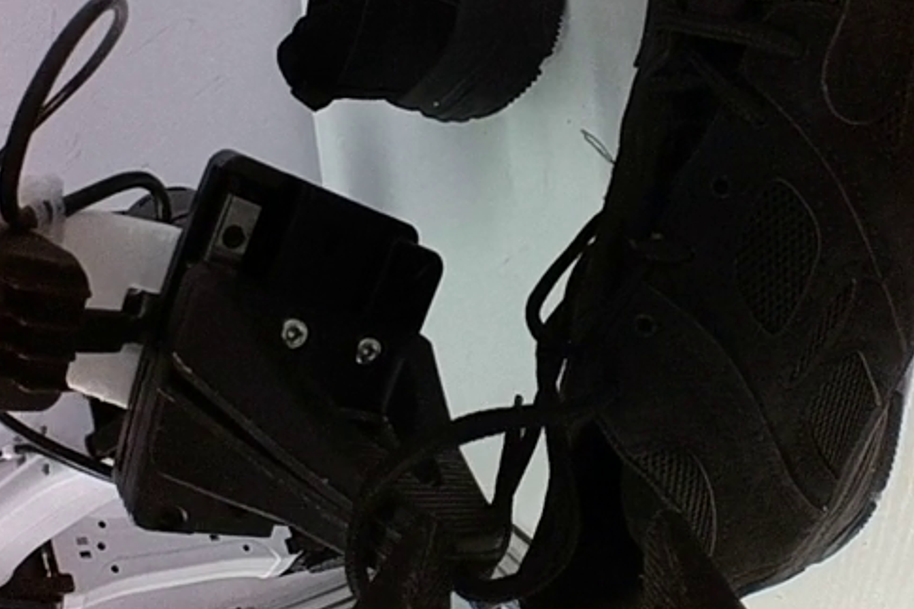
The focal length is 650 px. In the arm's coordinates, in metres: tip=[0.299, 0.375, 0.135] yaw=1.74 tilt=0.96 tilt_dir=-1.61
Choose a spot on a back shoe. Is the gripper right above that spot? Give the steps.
Back shoe: at (847, 93)
Spot straight below the gripper: (798, 394)
Offset right in the picture ≈ -0.001 m
Offset up in the picture ≈ 0.063 m
Picture right, in the arm's axes = (cos(yaw), sin(yaw)) = (cos(1.74), sin(1.74)) = (-0.168, 0.986)
Picture up, in the arm's axes = (-sin(yaw), cos(yaw)) = (-0.986, -0.168)
Move = offset right × picture right + offset up × picture up = -0.001 × (-0.168, 0.986) + 0.063 × (-0.986, -0.168) = (-0.062, -0.012) m
New position = tip + move = (0.299, 0.375) + (-0.062, -0.012) = (0.237, 0.363) m
Distance to move = √((-0.062)² + (-0.012)²) = 0.063 m
Lined up (within 0.02 m)? 0.063 ≥ 0.02, so no
